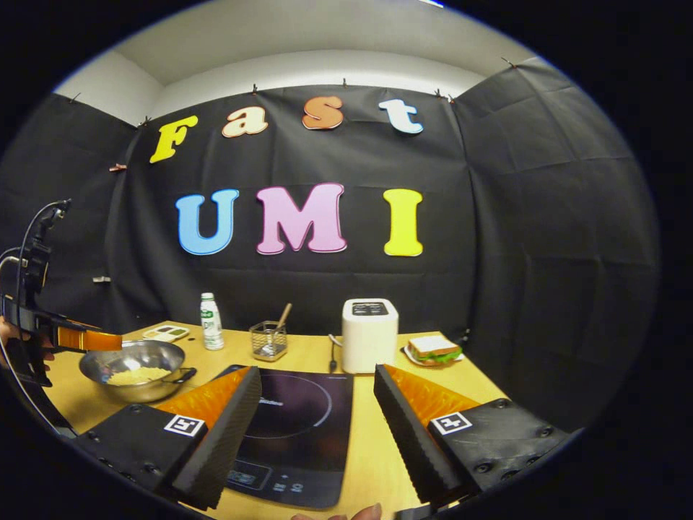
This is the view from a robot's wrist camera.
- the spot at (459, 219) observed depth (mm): 952
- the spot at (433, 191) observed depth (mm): 946
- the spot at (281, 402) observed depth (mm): 315
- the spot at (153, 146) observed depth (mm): 802
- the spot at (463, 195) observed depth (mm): 953
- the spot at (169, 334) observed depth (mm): 630
